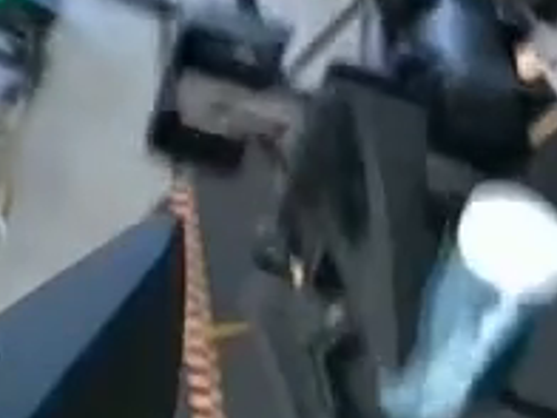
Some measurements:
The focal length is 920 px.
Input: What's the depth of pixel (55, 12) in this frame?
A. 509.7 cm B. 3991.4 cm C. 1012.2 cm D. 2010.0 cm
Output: A. 509.7 cm
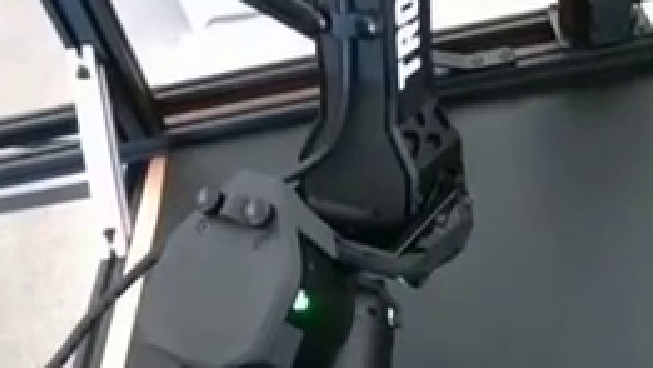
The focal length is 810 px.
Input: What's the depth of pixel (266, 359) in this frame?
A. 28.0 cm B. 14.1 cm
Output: A. 28.0 cm
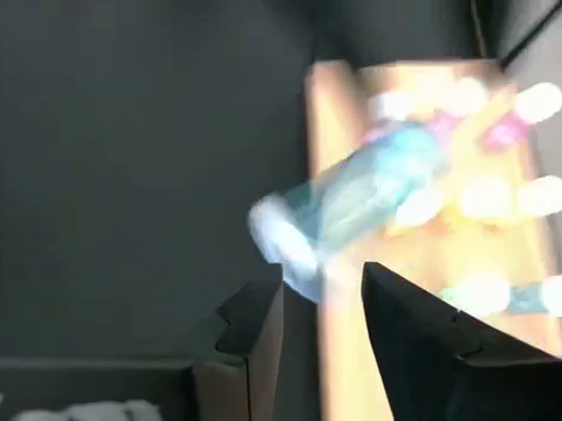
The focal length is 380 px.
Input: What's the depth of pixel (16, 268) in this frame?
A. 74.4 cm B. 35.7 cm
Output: B. 35.7 cm
